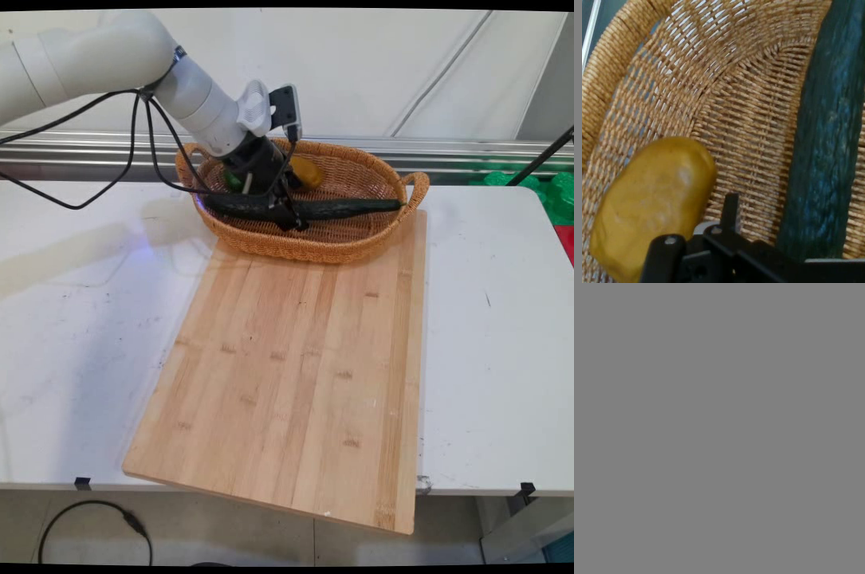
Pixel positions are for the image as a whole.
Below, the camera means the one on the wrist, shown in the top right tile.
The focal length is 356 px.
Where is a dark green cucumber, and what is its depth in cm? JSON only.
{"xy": [830, 136], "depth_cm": 19.0}
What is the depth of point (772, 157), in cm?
24.8
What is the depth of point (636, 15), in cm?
22.2
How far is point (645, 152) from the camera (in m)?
0.21
